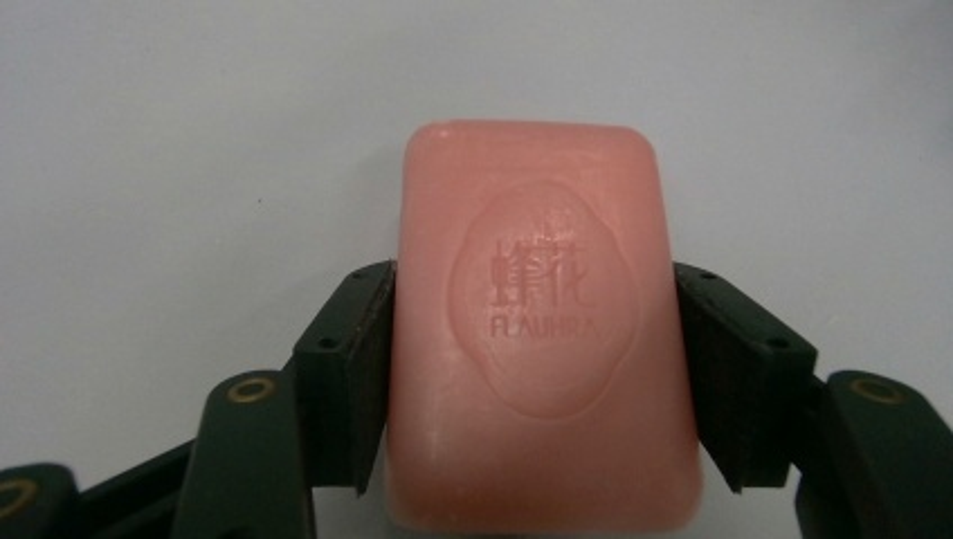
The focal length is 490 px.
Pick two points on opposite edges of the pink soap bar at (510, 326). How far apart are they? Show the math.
Physical span ≈ 4.7 cm
Opposite edges: (396, 326), (679, 326)
Apparent span = 679 − 396 = 283 px
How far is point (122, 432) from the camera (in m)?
0.10
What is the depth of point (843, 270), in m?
0.12
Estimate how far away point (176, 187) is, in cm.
12.2
